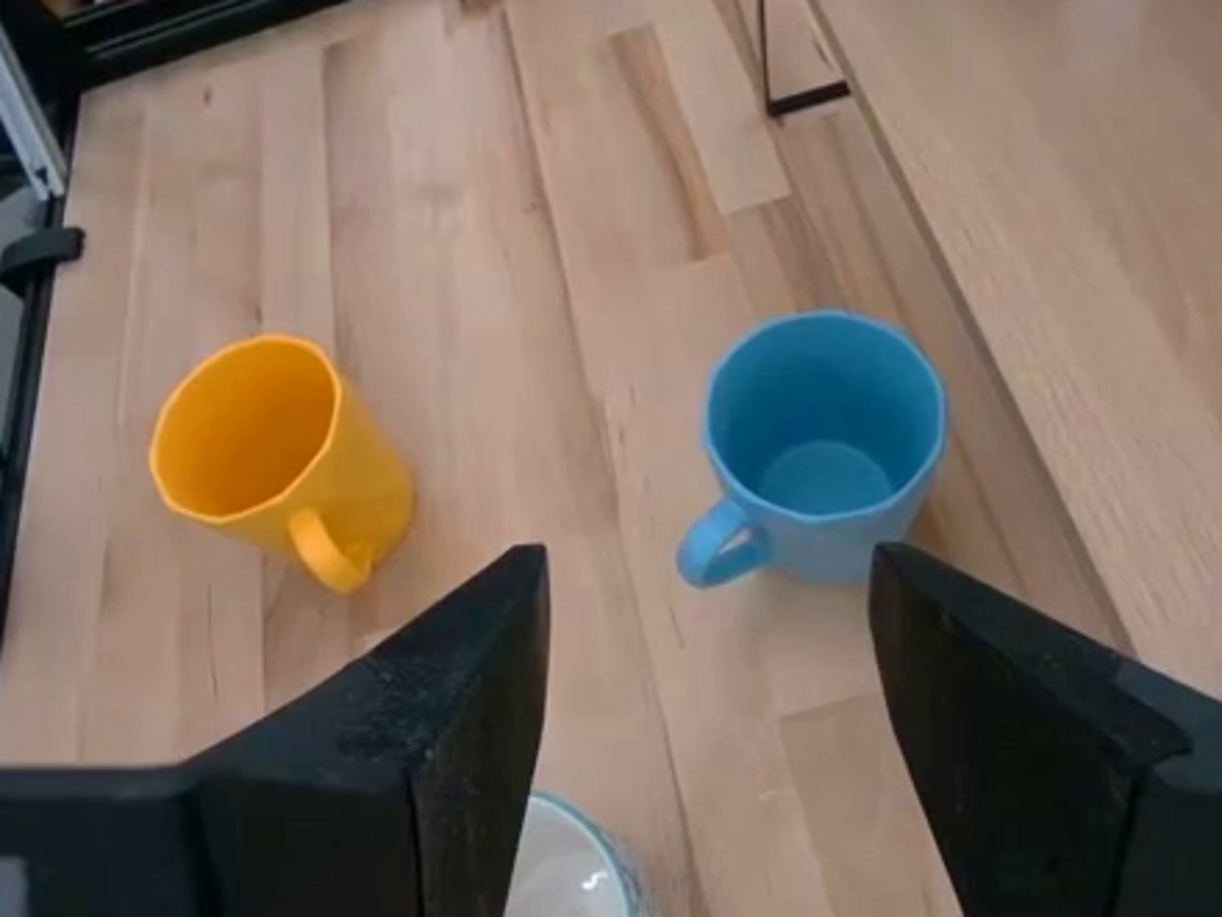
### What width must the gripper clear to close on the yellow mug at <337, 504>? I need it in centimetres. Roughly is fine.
8

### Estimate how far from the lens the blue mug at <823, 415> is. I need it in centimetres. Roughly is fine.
40

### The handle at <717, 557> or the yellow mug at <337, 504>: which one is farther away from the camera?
yellow mug

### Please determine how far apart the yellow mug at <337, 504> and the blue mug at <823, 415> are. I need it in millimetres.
216

